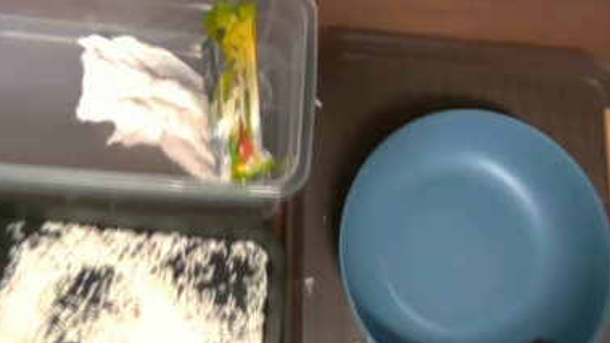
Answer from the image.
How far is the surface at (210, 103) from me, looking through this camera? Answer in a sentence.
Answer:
I'd say 13.4 inches.
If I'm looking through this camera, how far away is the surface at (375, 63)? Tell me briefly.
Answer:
16.8 inches, roughly.
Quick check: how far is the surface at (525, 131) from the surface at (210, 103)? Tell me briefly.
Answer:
About 8.9 inches.
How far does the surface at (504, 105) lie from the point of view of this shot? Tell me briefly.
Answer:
17.3 inches from the camera.
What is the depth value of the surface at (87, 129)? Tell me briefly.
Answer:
Somewhere near 14.8 inches.
